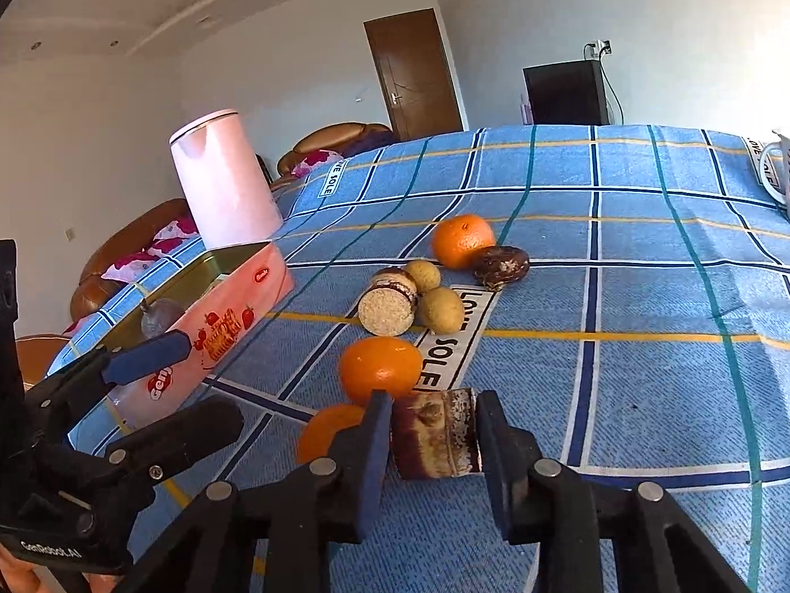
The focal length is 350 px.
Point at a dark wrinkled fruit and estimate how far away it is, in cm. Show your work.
Position in the image: (501, 267)
Endpoints: (474, 275), (527, 253)
Apparent span = √((527 − 474)² + (275 − 253)²) = 57 px
True span ≈ 3.7 cm
Depth = focal length × true span / apparent span = 350 × 3.7 / 57 = 22.7 cm
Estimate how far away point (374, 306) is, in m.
0.202
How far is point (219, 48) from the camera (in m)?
2.806
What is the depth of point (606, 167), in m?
0.335
